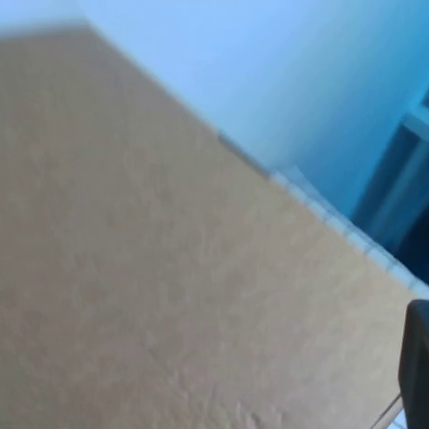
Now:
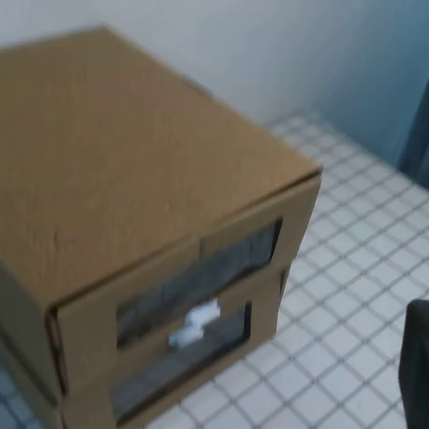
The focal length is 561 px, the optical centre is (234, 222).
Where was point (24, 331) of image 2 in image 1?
out of view
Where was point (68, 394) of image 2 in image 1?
out of view
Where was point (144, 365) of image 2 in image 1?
out of view
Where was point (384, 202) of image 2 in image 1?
hidden
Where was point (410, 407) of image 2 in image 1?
on the gripper
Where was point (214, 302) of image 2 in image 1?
out of view
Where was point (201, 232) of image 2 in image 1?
out of view
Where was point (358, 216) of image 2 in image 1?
hidden
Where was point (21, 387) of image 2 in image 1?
out of view
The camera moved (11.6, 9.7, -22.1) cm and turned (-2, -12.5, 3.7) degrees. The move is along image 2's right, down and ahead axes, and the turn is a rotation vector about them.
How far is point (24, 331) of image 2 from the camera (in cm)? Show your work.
Match in image 1: out of view, so can't triangulate
Estimated depth ≈ 41.3 cm
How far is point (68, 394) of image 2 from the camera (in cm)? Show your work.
Match in image 1: out of view, so can't triangulate
Estimated depth ≈ 43.4 cm
